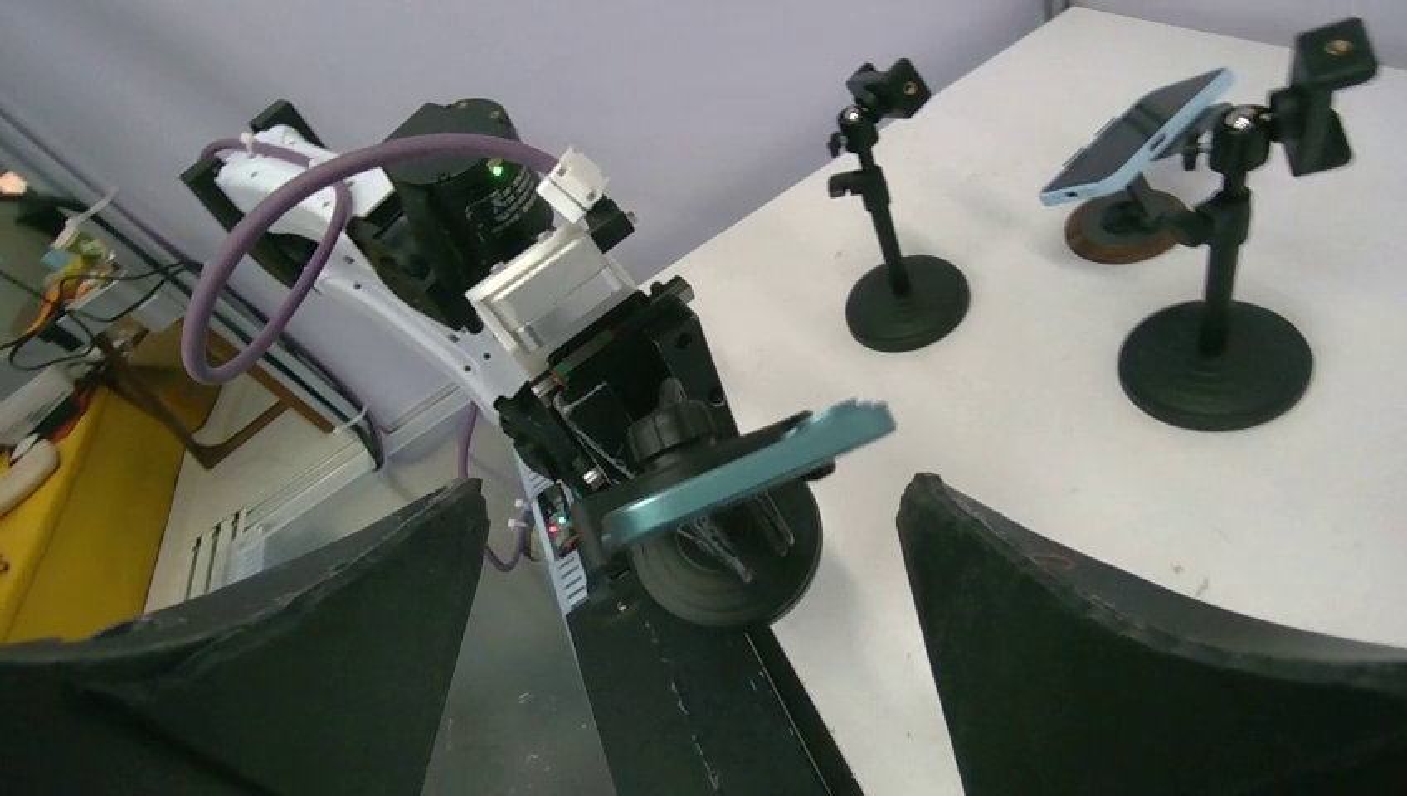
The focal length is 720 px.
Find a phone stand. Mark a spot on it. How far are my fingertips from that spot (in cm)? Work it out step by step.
Where the fingertips would meet: pixel (699, 490), depth ~ 14.9 cm
Phone stand: pixel (906, 305), depth ~ 64.1 cm
Ahead = object depth - fingertip depth = 64.1 - 14.9 = 49.2 cm
Right of the fingertips ~ 18.2 cm
Down from the fingertips ~ -10.6 cm
Total distance = sqrt(ahead**2 + right**2 + down**2) = sqrt(49.2**2 + 18.2**2 + (-10.6)**2) = 53.5 cm
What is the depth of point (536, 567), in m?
0.647
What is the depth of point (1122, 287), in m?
0.578
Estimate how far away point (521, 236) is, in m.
0.315
